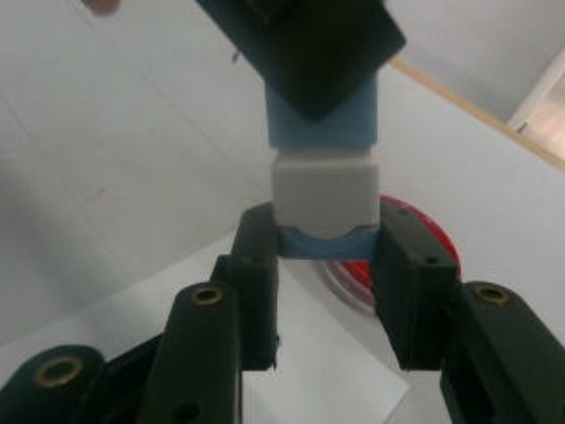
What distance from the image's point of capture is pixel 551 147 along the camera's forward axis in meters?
2.039

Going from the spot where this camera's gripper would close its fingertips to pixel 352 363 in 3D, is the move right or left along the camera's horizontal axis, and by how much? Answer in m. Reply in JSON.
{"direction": "right", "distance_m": 0.019}

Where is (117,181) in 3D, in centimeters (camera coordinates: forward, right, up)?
(20.3, -8.7, 1.6)

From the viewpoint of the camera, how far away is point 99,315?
150 mm

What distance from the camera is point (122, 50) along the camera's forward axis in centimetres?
30.4

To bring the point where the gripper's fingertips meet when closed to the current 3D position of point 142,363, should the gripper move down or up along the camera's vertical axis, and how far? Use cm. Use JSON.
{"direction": "down", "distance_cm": 1.8}

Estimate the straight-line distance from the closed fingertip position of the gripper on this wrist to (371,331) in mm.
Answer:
85

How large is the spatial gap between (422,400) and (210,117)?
212mm

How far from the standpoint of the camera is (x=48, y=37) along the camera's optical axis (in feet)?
0.941

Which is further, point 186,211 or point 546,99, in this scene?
point 546,99

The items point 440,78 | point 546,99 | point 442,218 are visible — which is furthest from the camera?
point 546,99

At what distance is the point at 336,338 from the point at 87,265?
4.41 inches

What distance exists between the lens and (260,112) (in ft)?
0.960

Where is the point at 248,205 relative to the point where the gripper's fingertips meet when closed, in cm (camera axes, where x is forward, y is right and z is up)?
(10.3, -3.0, 1.2)

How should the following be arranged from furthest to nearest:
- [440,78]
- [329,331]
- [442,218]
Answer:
1. [440,78]
2. [442,218]
3. [329,331]

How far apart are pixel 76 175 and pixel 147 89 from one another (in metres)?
0.102

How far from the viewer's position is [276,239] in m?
0.089

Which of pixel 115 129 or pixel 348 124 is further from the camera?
pixel 115 129

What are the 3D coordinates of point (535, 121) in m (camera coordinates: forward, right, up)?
(2.278, 1.537, 0.552)

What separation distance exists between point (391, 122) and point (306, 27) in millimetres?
272

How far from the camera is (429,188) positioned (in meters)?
0.280

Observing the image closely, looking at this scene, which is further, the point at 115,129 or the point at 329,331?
the point at 115,129

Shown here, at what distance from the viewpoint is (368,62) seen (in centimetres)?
7.8

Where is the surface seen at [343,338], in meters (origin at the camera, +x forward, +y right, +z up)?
(0.170, 0.027, -0.056)

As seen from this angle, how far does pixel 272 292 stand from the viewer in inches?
2.93

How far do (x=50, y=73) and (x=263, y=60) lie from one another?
238 millimetres

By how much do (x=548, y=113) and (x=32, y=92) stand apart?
2.952m
